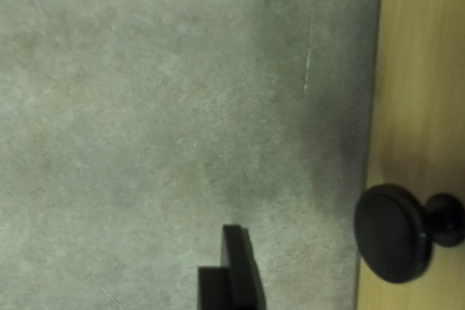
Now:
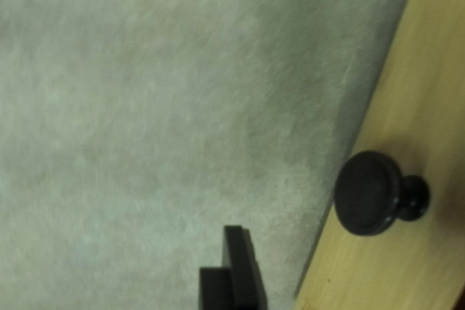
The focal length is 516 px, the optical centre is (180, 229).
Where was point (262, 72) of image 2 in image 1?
[203, 111]
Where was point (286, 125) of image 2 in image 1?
[252, 158]
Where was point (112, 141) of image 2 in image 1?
[51, 235]
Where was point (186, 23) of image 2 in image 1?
[94, 86]
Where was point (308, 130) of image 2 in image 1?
[280, 155]
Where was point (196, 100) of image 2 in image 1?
[134, 163]
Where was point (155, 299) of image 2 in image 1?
out of view
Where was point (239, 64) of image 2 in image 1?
[173, 111]
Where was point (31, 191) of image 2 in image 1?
out of view
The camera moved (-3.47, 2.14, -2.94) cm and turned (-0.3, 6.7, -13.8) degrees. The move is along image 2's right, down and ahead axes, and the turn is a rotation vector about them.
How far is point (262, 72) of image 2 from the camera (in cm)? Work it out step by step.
In image 1: (203, 111)
Lens distortion: small
Corrected for the turn = (203, 111) rotated by (0.3, -6.7, 13.8) degrees = (171, 110)
Shift in x = 171 - 262 = -91 px
Pixels from centre = 171 - 180 = -9 px
Depth = (focal length × move right - pixels from centre × move ahead) / shift = (516 × (-3.47) - (-9) × (-2.94)) / (-91) = (-1790.52 - 26.46) / (-91) = -1816.98 / (-91) = 20.0 cm
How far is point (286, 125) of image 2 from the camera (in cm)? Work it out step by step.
In image 1: (252, 158)
Lens distortion: small
Corrected for the turn = (252, 158) rotated by (0.3, -6.7, 13.8) degrees = (207, 168)
Shift in x = 207 - 286 = -79 px
Pixels from centre = 207 - 180 = 27 px
Depth = (focal length × move right - pixels from centre × move ahead) / shift = (516 × (-3.47) - 27 × (-2.94)) / (-79) = (-1790.52 - (-79.38)) / (-79) = -1711.14 / (-79) = 21.7 cm
